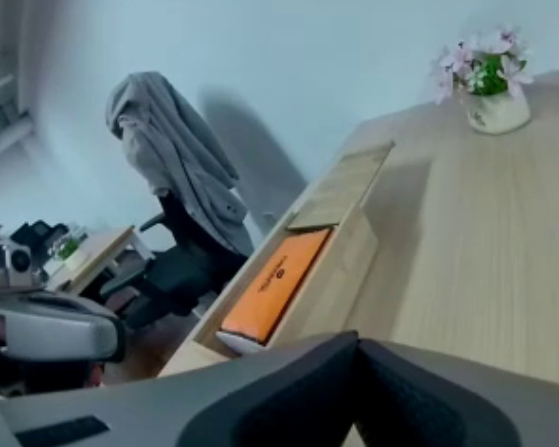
**What is the depth value of the surface at (463, 216), in millimetres?**
324

**In this picture, how far from the camera is the surface at (180, 258), in millimetres?**
1205

**How much larger is the depth of the surface at (160, 156) than that of the surface at (444, 288), in millimetres?**
677

**The surface at (548, 71) is how far from the camera, in millimetres?**
469

**Range to the surface at (216, 6), in millimetres?**
941

**In this picture, how far from the camera is the surface at (290, 243), in millimetres?**
362

**What is the distance between the surface at (463, 216) and the surface at (548, 71), measured point to point, in millimetres?**
619

